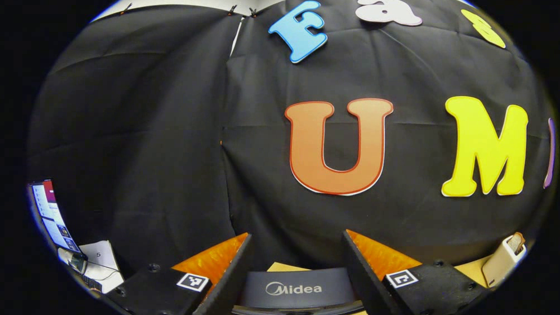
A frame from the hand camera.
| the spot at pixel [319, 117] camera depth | 18.5 inches |
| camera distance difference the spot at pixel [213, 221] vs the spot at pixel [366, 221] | 9.1 inches |
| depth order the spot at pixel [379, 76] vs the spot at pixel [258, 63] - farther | the spot at pixel [258, 63] |
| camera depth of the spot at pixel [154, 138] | 20.4 inches |
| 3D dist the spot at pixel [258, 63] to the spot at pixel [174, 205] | 26.9 inches |
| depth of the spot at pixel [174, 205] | 21.9 inches |
